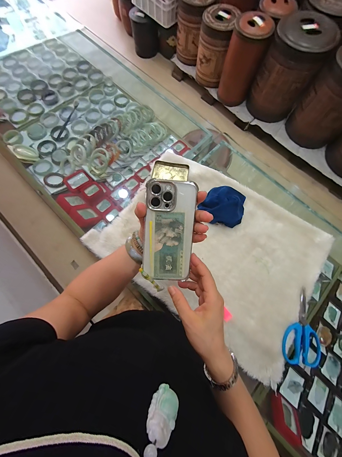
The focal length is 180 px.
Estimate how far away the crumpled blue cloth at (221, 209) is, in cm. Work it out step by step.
Opposite edges: (197, 207), (244, 207)
True size ≈ 13.8 cm
Apparent size = 244 - 197 = 47 px
Distance from the camera = focal length · true size / apparent size = 180 · 13.8 / 47 = 52.9 cm
